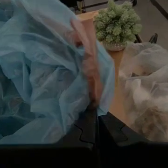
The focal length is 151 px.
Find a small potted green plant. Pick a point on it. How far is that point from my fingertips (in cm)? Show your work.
Where the fingertips would meet: at (94, 109), depth ≈ 10.9 cm
Small potted green plant: at (118, 18), depth ≈ 41.7 cm
Ahead = object depth - fingertip depth = 41.7 - 10.9 = 30.8 cm
Right of the fingertips ≈ 9.6 cm
Down from the fingertips ≈ -20.1 cm
Distance = √(ahead² + right² + down²) = √(30.8² + 9.6² + (-20.1)²) = 38.0 cm
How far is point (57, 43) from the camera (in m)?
0.113
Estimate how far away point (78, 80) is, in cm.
10.0
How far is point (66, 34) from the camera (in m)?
0.109
